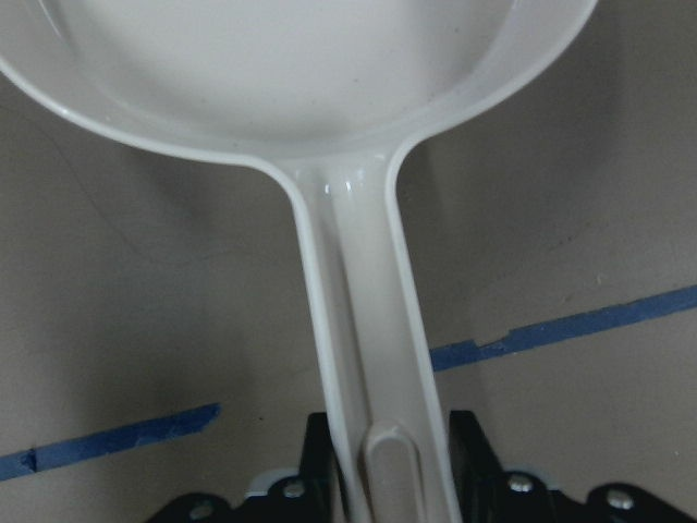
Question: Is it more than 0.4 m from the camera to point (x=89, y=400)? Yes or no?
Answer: No.

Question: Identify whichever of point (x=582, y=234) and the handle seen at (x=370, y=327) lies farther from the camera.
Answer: point (x=582, y=234)

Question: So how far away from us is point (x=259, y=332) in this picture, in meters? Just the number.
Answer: 0.210

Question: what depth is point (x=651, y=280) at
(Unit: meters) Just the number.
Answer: 0.223

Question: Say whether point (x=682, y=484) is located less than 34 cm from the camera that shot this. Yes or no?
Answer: Yes.

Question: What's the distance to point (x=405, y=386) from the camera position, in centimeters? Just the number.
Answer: 14.3

